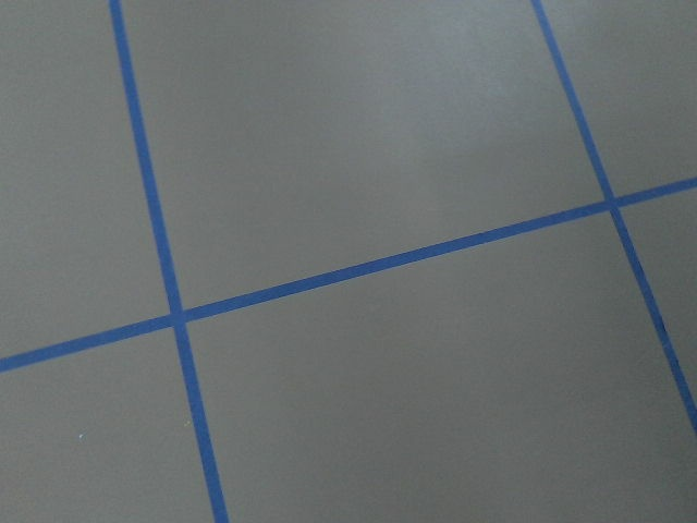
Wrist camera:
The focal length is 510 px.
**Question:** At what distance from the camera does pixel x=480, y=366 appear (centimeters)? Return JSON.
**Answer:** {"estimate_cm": 42.7}

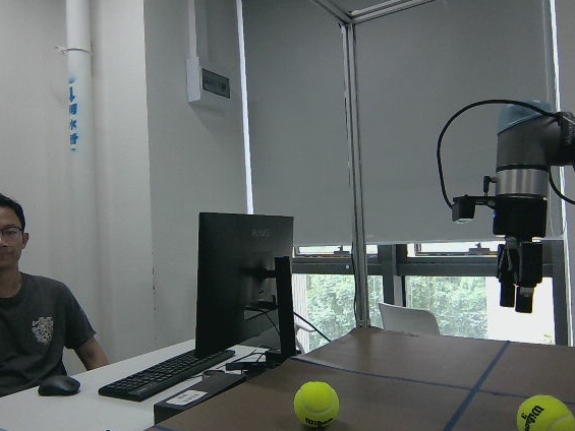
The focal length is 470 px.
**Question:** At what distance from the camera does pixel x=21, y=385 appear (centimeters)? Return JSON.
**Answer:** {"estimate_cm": 147.3}

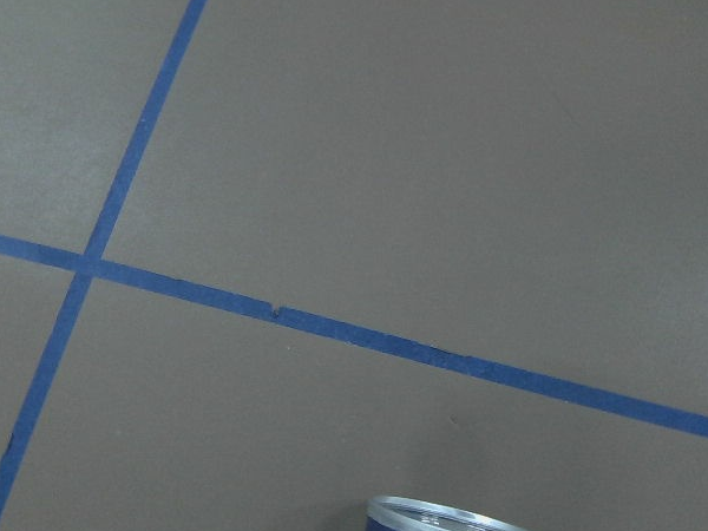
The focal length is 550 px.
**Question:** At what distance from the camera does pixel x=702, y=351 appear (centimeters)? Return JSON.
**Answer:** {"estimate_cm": 27.9}

